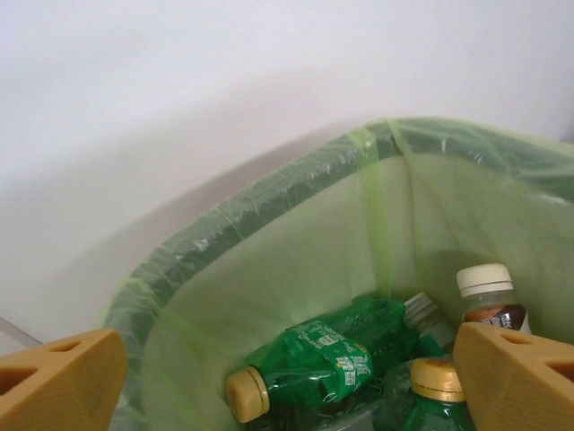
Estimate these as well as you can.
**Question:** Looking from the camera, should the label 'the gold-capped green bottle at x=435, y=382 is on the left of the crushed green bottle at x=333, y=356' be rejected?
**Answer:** Yes

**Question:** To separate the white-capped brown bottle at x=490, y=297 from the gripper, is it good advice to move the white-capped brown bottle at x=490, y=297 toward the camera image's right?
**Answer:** Yes

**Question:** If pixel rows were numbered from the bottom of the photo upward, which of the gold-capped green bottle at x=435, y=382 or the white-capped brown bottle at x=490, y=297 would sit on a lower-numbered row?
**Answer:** The gold-capped green bottle

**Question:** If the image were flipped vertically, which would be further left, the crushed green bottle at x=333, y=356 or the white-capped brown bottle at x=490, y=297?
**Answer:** The crushed green bottle

